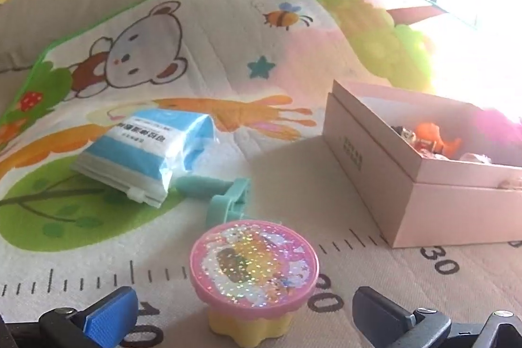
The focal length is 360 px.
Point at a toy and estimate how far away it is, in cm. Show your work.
Position in the image: (254, 272)
Endpoints: (201, 300), (315, 254)
Apparent size = √((315 - 201)² + (300 - 254)²) = 123 px
Actual size ≈ 4.9 cm
Distance = focal length · actual size / apparent size = 360 · 4.9 / 123 = 14.3 cm
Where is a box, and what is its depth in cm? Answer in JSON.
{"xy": [422, 201], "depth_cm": 20.9}
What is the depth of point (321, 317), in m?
0.179
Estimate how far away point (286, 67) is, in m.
0.543
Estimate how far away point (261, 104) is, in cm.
49.2
